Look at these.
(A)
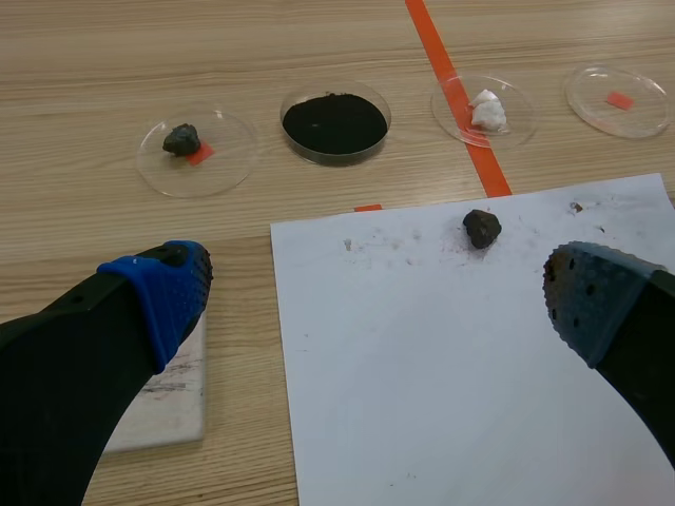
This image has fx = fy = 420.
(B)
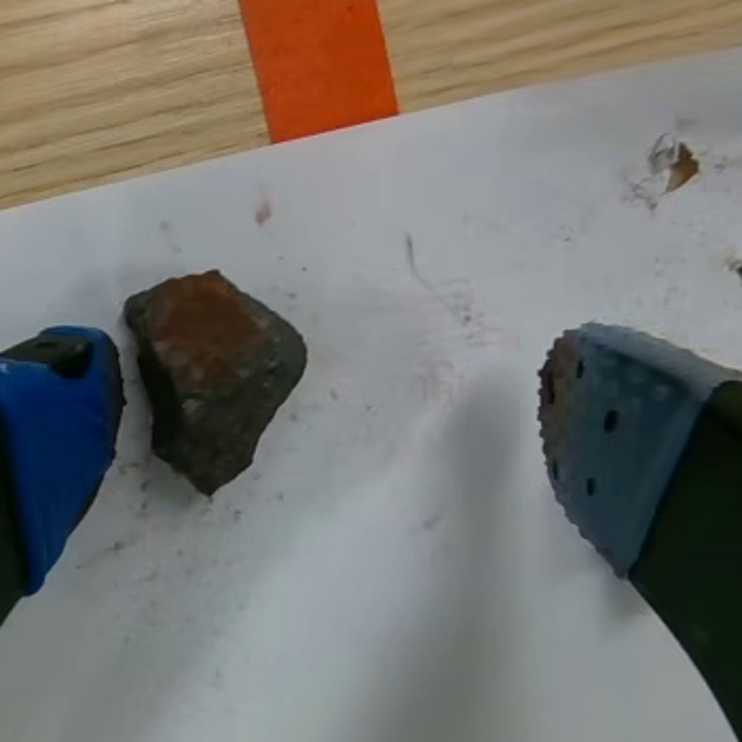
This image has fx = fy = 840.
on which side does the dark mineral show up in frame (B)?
Left.
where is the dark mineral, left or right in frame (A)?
Right.
